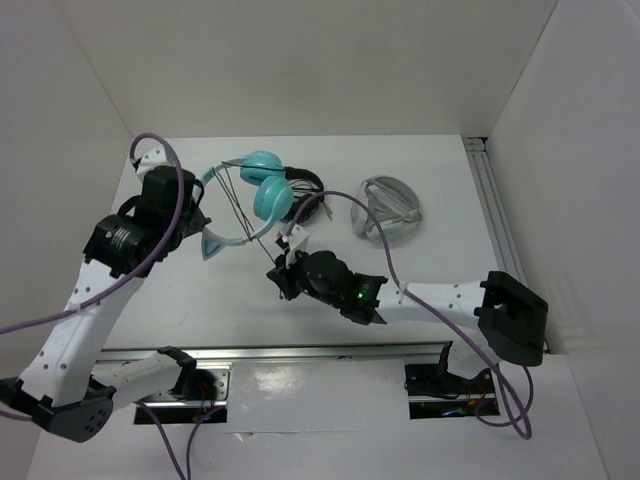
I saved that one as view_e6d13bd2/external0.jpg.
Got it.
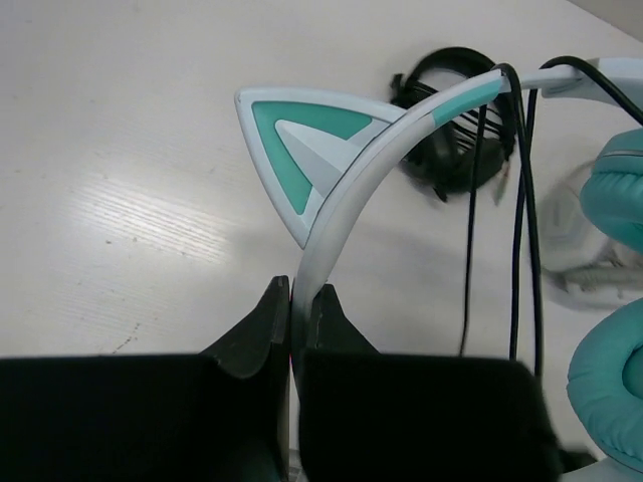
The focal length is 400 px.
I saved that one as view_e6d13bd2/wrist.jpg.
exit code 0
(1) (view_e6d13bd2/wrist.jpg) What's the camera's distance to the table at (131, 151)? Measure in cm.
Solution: 41.9 centimeters
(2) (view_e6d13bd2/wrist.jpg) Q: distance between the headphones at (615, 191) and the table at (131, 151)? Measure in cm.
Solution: 42.4 centimeters
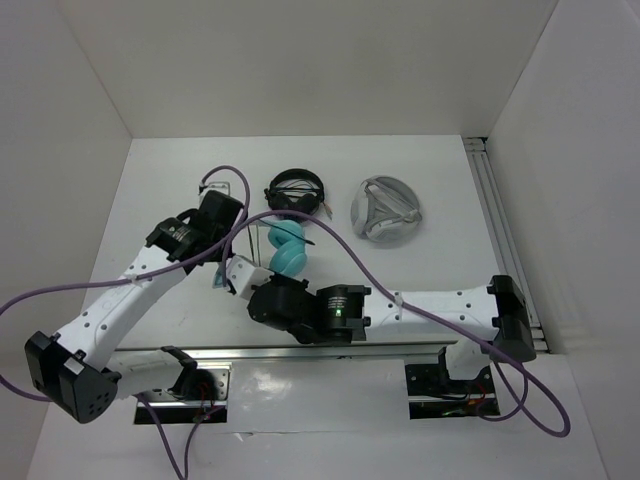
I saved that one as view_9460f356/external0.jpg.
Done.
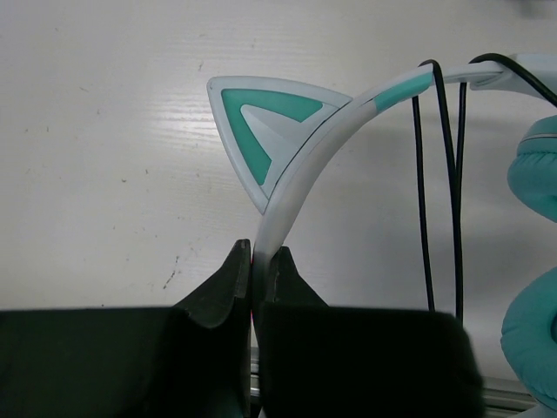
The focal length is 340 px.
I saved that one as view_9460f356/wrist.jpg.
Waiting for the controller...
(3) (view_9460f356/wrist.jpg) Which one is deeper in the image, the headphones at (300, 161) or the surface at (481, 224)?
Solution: the surface at (481, 224)
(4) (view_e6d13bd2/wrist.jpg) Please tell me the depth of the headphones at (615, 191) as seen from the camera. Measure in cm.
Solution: 14.0 centimeters
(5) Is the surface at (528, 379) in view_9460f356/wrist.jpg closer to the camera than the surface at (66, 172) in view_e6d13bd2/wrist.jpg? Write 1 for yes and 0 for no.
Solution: 1
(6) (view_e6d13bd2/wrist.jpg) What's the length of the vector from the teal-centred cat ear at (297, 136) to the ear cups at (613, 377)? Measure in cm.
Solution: 15.1 centimeters
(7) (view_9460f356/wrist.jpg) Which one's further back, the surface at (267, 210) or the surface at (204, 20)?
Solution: the surface at (204, 20)
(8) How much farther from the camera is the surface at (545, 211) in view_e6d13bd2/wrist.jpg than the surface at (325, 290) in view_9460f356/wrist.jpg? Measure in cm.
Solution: 18.1 centimeters
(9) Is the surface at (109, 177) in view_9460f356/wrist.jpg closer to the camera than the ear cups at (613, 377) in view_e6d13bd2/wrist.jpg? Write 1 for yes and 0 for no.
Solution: 0
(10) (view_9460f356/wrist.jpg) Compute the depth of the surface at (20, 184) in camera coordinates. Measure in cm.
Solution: 34.7 centimeters
